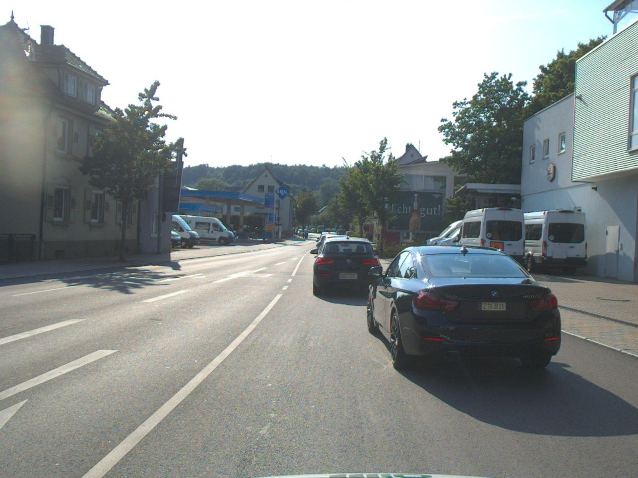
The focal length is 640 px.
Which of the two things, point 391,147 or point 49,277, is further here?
point 391,147

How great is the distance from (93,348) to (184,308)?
4.41 meters

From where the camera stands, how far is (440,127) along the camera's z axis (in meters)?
44.3

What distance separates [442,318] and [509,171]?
3605cm

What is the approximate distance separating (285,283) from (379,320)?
34.4 feet

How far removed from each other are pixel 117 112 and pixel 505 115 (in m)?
25.0

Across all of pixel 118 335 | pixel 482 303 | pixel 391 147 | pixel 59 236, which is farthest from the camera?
pixel 391 147

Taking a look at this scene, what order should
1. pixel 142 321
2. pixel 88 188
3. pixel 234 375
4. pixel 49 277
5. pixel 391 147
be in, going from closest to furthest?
pixel 234 375 < pixel 142 321 < pixel 49 277 < pixel 88 188 < pixel 391 147

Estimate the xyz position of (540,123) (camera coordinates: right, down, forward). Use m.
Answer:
(12.70, -6.28, 36.28)

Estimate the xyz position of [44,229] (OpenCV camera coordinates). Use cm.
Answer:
(-1165, -39, 2790)

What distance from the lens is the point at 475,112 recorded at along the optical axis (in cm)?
4217

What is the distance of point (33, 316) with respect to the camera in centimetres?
1140

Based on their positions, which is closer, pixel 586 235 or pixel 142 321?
pixel 142 321

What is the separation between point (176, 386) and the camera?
21.3 feet

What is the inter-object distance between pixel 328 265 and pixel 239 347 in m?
6.97

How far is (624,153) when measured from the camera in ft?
76.4

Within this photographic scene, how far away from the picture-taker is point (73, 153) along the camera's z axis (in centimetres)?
2979

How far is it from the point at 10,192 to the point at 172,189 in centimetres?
1136

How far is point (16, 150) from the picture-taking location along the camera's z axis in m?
27.3

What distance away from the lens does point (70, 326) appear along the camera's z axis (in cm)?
1023

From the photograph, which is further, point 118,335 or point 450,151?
point 450,151

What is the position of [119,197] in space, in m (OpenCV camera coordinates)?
(-9.55, -1.91, 31.30)

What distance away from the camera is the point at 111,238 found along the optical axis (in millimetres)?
33933
